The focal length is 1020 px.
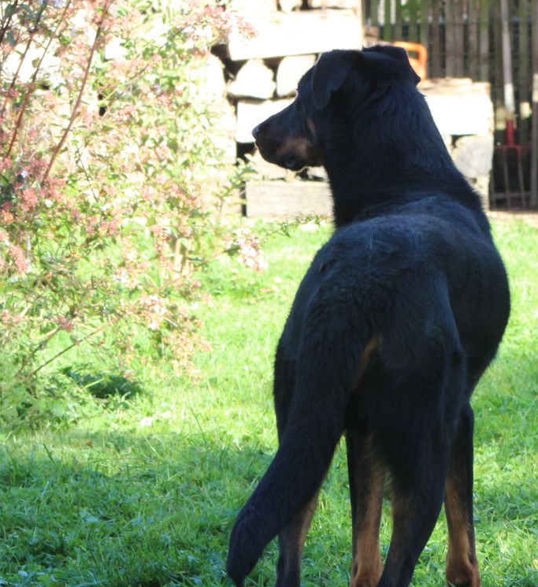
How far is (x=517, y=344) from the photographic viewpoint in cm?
668

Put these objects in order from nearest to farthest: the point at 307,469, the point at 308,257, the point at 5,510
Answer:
the point at 307,469 → the point at 5,510 → the point at 308,257

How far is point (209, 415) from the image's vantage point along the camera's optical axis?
17.8 feet

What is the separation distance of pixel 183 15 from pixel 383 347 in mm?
3944

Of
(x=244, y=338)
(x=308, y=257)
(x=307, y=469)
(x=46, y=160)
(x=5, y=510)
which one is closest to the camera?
(x=307, y=469)

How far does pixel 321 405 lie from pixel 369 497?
1.94 ft

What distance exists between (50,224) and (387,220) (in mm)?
2994

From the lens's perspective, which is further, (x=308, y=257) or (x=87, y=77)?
(x=308, y=257)

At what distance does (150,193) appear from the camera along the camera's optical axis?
5597 mm

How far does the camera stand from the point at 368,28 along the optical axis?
44.2 feet

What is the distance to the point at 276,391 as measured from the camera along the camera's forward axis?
2.68m

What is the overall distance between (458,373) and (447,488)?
0.57 meters

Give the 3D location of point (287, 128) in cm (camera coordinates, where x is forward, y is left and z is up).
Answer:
(350, -6, 57)

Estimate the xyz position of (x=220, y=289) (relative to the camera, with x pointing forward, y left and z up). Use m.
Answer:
(8.16, 0.39, 0.03)

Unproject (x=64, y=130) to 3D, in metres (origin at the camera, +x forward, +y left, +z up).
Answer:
(5.24, 1.05, 0.84)

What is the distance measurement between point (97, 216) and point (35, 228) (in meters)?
0.37

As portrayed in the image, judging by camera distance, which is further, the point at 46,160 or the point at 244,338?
the point at 244,338

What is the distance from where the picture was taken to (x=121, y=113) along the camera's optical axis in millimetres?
5525

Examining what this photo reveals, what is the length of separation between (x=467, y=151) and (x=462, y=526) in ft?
29.9

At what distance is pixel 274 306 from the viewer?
307 inches

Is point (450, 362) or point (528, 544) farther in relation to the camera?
point (528, 544)

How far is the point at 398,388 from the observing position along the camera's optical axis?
7.89ft

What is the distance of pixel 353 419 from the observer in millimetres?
2500
